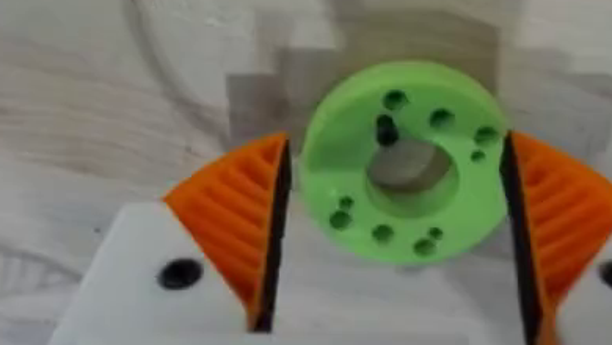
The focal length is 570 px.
- depth reading for the green disc near (404, 165): 0.244 metres.
- the spot at pixel (476, 110) distance from lens: 0.209 metres.
- depth at the spot at pixel (203, 49): 0.230 metres.
